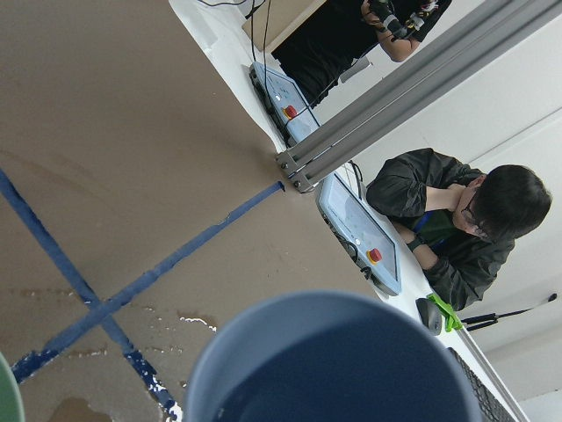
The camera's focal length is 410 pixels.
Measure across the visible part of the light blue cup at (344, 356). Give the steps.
Real size ≈ 9.3 cm
Edges: (200, 356), (450, 356)
Size in pixels = 450 - 200 = 250 px
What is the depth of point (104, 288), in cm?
27.5
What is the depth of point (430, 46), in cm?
48.2
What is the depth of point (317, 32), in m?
1.450
